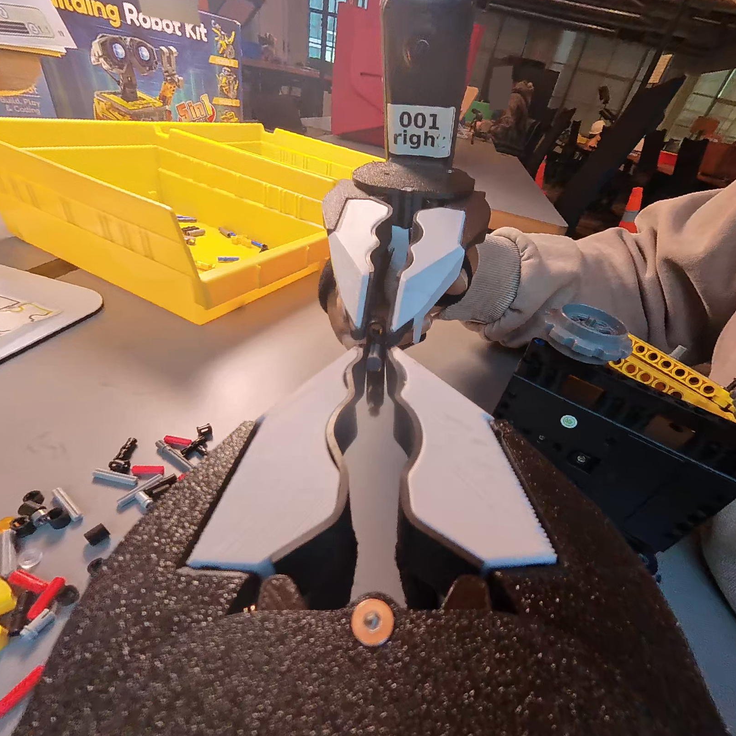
The 3D distance between the spot at (385, 89) and the spot at (459, 520) comes to 236 millimetres.
From the look of it, the spot at (552, 159) is 4622 millimetres from the camera.
The spot at (459, 520) is at a depth of 69 millimetres.
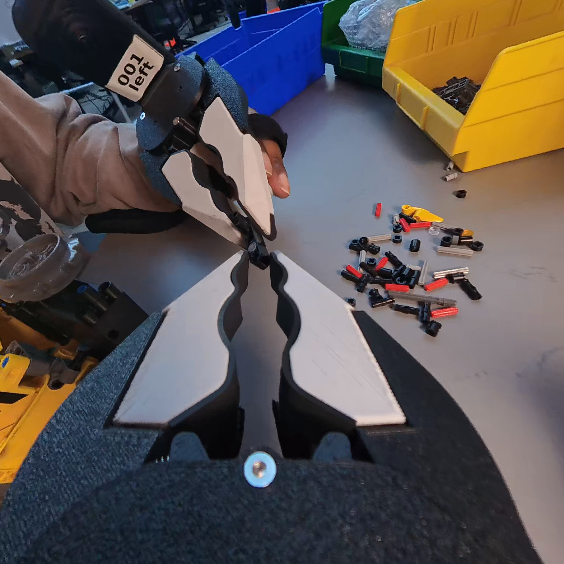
The 3D distance between the spot at (370, 278) and the spot at (525, 14) comes to 395 millimetres.
From the look of it, the spot at (463, 345) is 190 millimetres from the camera.
The spot at (370, 278) is at a depth of 234 millimetres.
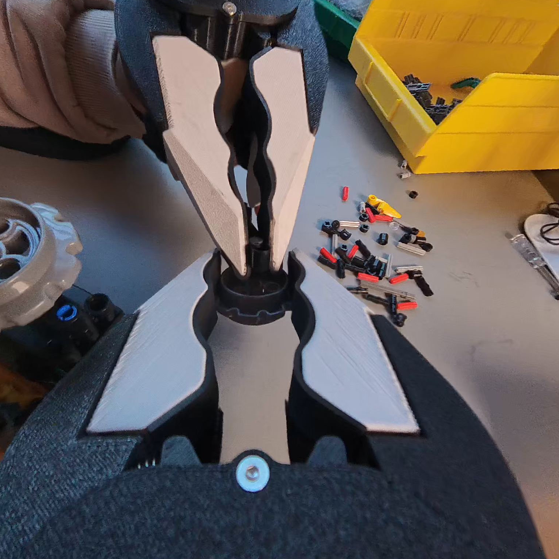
The 3D distance between the spot at (302, 184) and the spot at (63, 46) comes to 200 millimetres.
From the look of it, the spot at (98, 89) is 194 millimetres from the camera.
The spot at (45, 9) is at a depth of 175 millimetres.
